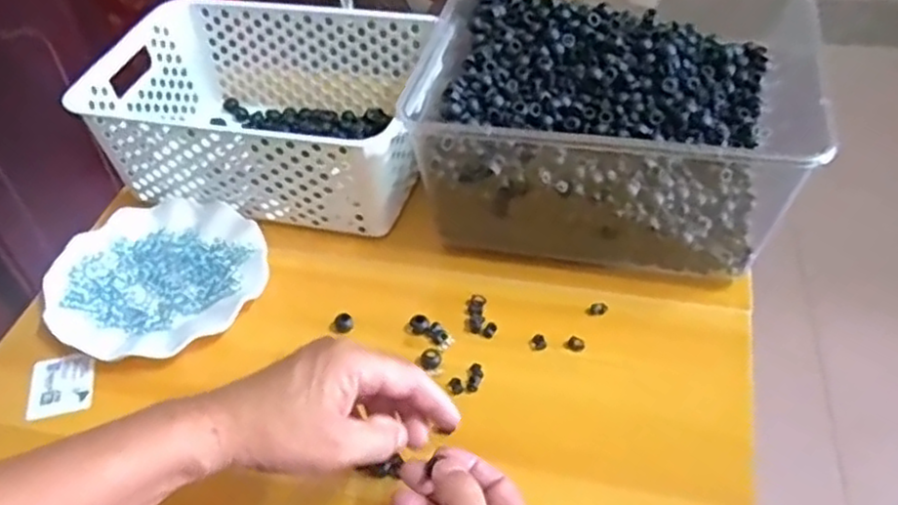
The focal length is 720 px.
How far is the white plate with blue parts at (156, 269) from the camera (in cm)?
62.0
